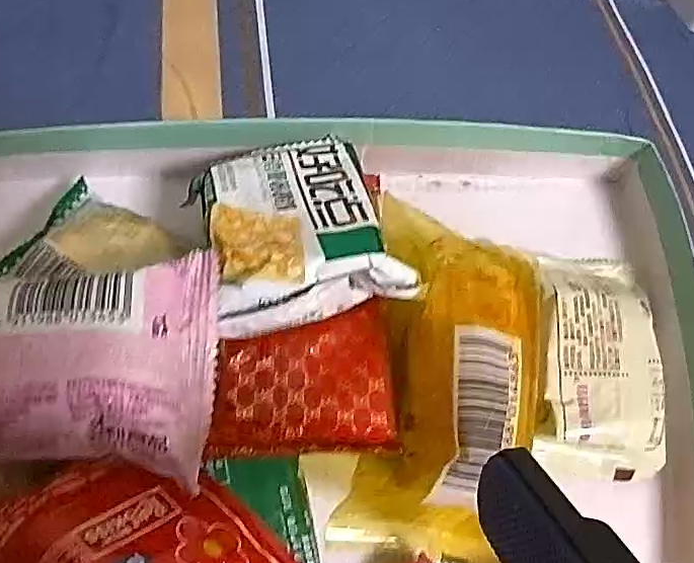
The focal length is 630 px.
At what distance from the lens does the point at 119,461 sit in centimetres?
14.4

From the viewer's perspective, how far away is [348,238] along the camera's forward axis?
17.6cm

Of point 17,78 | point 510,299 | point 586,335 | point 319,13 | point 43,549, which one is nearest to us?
point 43,549

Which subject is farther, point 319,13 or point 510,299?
point 319,13

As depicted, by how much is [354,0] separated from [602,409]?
0.692 ft

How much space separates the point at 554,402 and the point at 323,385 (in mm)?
79

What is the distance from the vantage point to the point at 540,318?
0.209 metres

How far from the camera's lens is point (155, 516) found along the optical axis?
0.137m

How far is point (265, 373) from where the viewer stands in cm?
17.6

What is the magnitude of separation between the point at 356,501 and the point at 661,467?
0.124m

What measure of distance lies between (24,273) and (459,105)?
189 mm

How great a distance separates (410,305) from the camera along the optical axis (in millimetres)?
187

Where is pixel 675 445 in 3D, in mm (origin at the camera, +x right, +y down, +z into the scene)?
(129, 62, 211)

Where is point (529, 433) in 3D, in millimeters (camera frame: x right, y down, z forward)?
(56, 45, 177)

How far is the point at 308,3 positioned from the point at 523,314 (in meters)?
0.181

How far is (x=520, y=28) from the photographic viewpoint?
287 millimetres

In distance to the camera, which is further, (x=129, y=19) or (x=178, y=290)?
(x=129, y=19)

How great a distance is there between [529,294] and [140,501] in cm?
12.7

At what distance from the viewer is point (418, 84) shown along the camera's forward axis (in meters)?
0.264

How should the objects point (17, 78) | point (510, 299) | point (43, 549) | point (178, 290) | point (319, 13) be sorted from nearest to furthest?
point (43, 549)
point (178, 290)
point (510, 299)
point (17, 78)
point (319, 13)

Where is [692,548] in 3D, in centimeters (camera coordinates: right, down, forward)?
(13.5, 9.8, 19.3)

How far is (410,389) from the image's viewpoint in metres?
0.177
